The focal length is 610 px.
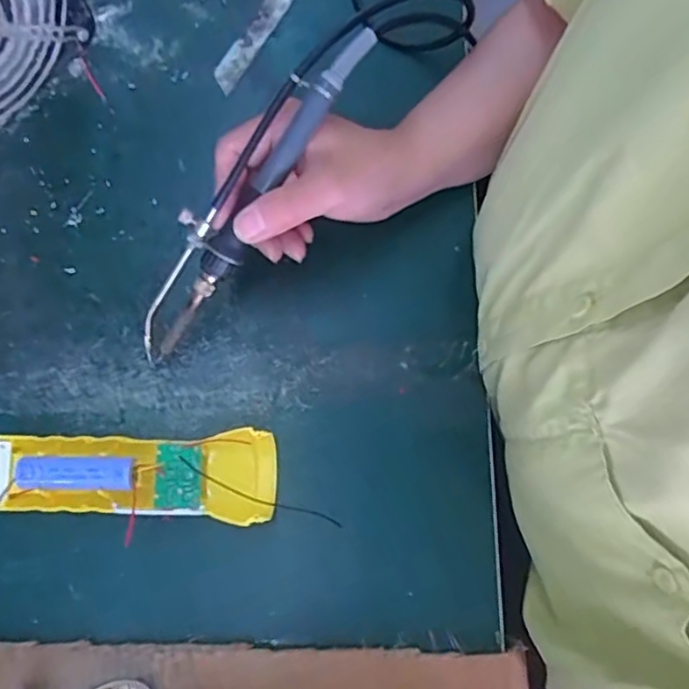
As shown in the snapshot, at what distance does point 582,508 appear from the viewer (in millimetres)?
271

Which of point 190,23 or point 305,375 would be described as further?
point 190,23

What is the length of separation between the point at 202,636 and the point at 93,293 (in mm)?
215

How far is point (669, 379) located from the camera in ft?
0.700

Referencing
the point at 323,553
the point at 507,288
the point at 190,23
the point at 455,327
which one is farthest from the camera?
the point at 190,23

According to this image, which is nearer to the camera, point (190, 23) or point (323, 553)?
point (323, 553)

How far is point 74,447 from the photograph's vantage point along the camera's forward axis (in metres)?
0.338

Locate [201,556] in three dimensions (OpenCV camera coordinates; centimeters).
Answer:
(-8.3, 12.4, 34.3)

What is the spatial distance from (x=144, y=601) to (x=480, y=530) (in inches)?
7.73

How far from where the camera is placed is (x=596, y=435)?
0.255 metres

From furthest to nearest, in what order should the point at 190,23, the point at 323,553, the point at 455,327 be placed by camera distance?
1. the point at 190,23
2. the point at 455,327
3. the point at 323,553

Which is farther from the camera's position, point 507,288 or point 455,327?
point 455,327

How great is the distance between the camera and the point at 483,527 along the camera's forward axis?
35.3cm

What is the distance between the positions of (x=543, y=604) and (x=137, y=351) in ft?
0.891

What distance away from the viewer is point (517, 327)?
0.306 m

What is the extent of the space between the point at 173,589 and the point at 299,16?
0.387 metres

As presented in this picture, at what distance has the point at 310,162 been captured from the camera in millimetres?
330

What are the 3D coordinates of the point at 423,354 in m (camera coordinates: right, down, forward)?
(0.047, 0.007, 0.379)

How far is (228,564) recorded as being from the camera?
13.48 inches

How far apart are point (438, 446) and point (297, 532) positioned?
9.8cm

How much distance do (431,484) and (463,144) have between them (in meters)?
0.197

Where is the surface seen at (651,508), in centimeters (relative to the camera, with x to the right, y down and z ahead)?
(11.6, 6.3, 23.5)

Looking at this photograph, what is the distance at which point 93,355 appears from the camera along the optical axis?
369 mm
